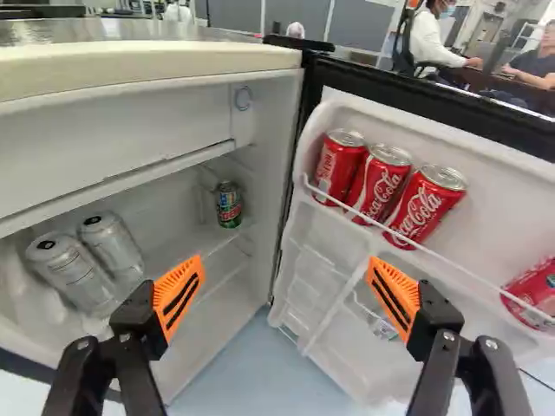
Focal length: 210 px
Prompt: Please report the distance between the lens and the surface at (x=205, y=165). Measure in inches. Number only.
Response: 23.0

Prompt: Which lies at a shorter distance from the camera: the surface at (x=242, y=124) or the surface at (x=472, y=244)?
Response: surface at (x=472, y=244)

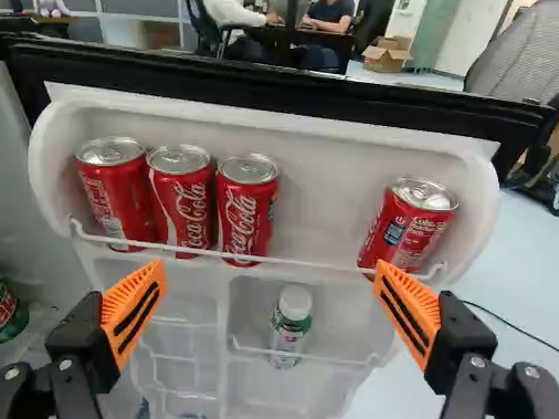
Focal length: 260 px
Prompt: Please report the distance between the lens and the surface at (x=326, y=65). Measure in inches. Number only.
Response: 99.4

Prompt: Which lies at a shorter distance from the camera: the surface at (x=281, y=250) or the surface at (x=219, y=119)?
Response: surface at (x=219, y=119)

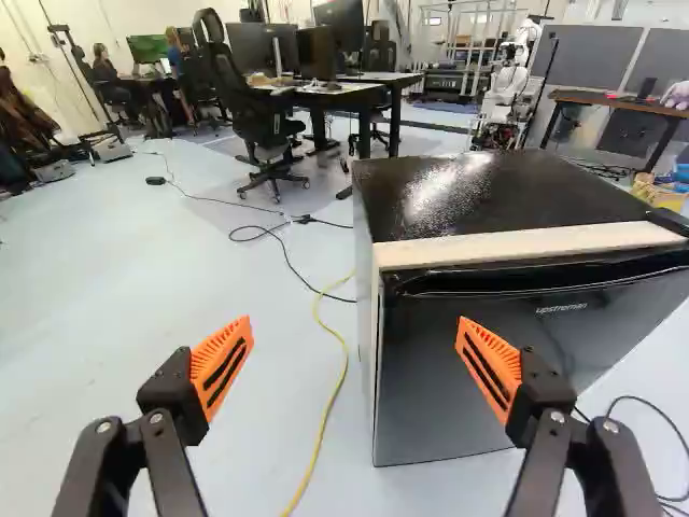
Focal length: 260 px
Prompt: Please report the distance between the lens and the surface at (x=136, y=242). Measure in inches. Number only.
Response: 70.9

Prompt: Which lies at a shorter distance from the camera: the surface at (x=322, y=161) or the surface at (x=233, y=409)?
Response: surface at (x=233, y=409)

